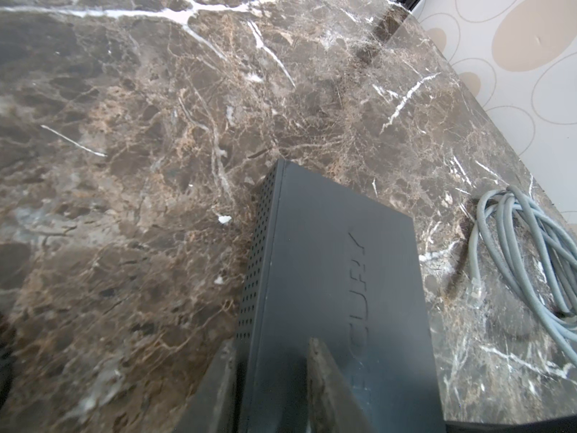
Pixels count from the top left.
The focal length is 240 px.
pixel (500, 151) distance from lens (cm):
41.1
camera depth of pixel (282, 40) (cm):
22.8
Euclidean pixel (158, 410)–pixel (203, 327) (cm):
3.1
pixel (13, 33) to pixel (50, 309) straight line (cm):
13.1
pixel (551, 267) depth (from camera) (cm):
27.7
lens-to-pixel (13, 33) distance (cm):
11.1
sensor-to-pixel (158, 410) distance (cm):
8.9
